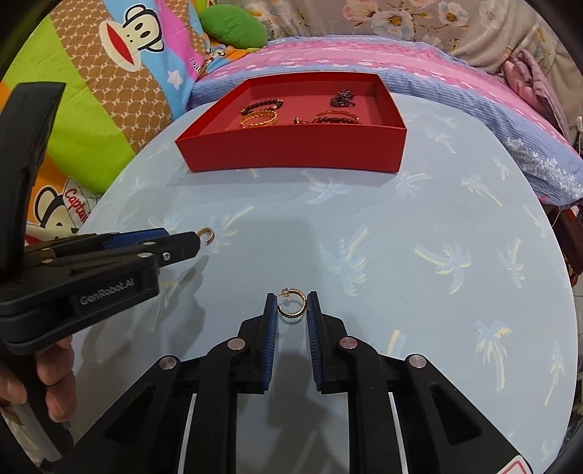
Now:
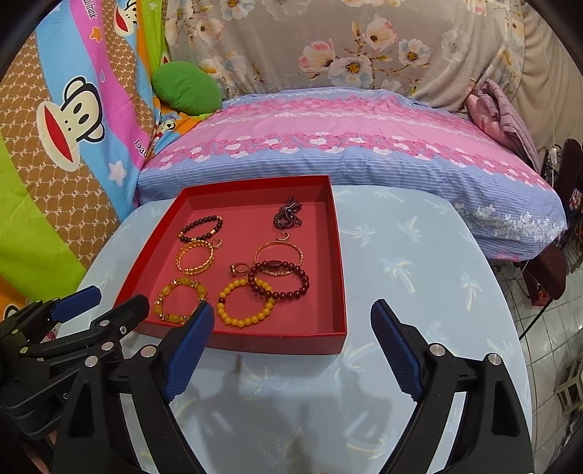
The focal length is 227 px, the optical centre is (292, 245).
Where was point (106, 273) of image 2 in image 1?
[161, 146]
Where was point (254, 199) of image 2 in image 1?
[312, 89]
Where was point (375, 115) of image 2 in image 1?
[415, 58]
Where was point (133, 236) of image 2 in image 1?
[190, 122]
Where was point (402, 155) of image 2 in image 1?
[440, 81]
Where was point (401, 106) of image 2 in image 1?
[440, 58]
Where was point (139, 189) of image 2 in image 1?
[192, 97]
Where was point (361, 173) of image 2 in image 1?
[403, 87]
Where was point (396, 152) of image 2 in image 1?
[434, 78]
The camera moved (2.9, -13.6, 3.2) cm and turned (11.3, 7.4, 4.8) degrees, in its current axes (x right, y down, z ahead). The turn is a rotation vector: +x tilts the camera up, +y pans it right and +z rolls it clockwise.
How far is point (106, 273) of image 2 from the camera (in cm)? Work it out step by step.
Same point in image 1: (161, 146)
Lens distortion: too large to triangulate
Depth ≈ 28.8 cm
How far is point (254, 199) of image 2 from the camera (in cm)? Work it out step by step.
Same point in image 1: (312, 89)
Lens distortion: too large to triangulate
Depth ≈ 35.5 cm
